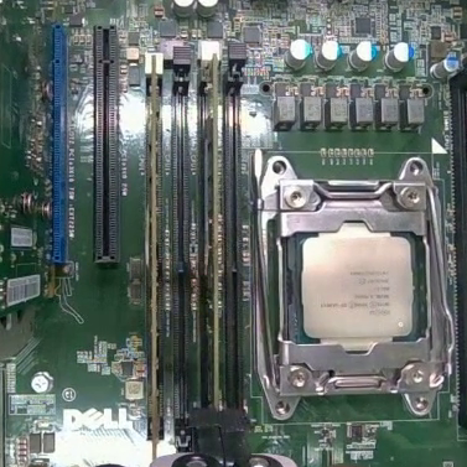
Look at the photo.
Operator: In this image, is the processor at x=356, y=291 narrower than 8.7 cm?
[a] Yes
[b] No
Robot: [a]
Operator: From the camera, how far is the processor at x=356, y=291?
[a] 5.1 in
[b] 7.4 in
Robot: [b]
